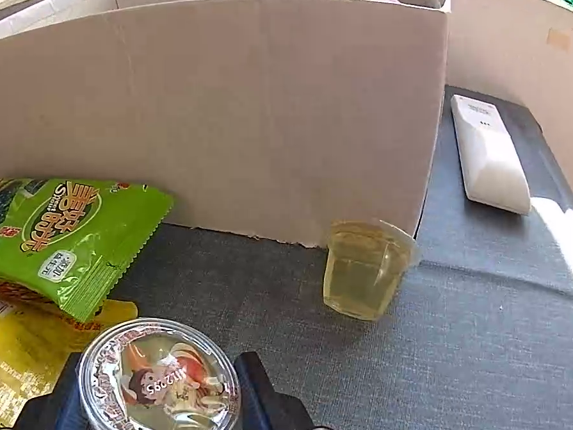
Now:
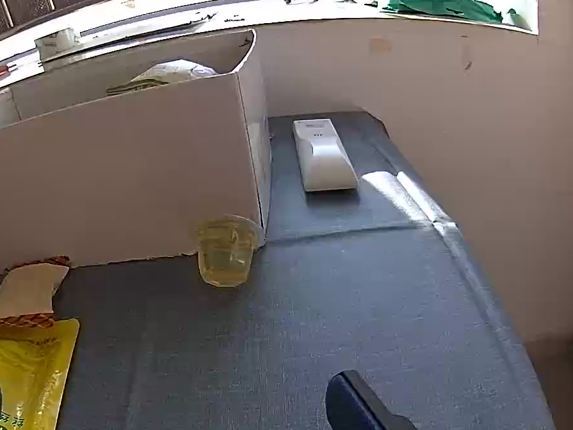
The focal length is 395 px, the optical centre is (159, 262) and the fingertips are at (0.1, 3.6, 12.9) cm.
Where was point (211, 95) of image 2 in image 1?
[404, 30]
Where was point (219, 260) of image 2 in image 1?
[354, 278]
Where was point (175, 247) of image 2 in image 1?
[291, 229]
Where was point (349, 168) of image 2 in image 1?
[524, 185]
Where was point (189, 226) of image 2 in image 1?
[321, 210]
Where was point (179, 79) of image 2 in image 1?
out of view
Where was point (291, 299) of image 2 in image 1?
[427, 365]
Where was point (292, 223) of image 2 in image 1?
[442, 239]
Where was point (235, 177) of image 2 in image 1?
[407, 159]
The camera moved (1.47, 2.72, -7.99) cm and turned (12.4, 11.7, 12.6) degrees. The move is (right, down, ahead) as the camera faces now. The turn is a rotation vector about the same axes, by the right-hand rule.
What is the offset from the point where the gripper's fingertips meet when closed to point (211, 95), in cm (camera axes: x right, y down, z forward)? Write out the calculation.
In image 1: (404, 30)
Lens distortion: too large to triangulate
Depth by eye ≈ 20.2 cm
Right of the camera ≈ 2.8 cm
Down from the camera ≈ -9.1 cm
Offset = (right, down, depth) − fingertips = (2.8, -9.1, 20.2) − (0.1, 3.6, 12.9) = (2.7, -12.7, 7.3) cm
Between the fingers? no
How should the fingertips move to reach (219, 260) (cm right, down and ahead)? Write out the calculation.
In image 1: (354, 278)
Lens distortion: significant, but it mostly cancels in the depth
Corrected for the turn = (354, 278) rotated by (-12.4, -11.7, -12.6) degrees = (273, 328)
Parallax in y = 328 − 260 = 68 px
Pixels from centre = 328 − 262 = 66 px
Depth = (focal length × move down − pixels from centre × move ahead) ÷ parallax = (395 × 2.72 − 66 × (-7.99)) ÷ 68 = (1074.4 − (-527.34)) ÷ 68 = 1601.74 ÷ 68 = 23.6 cm
Right of the camera = (x − centre x) × depth ÷ focal length = (219 − 159) × 23.6 ÷ 395 = 3.6 cm
Down from the camera = (y − centre y) × depth ÷ focal length = (260 − 262) × 23.6 ÷ 395 = -0.1 cm
Offset = (right, down, depth) − fingertips = (3.6, -0.1, 23.6) − (0.1, 3.6, 12.9) = (3.5, -3.7, 10.7) cm
Between the fingers? no
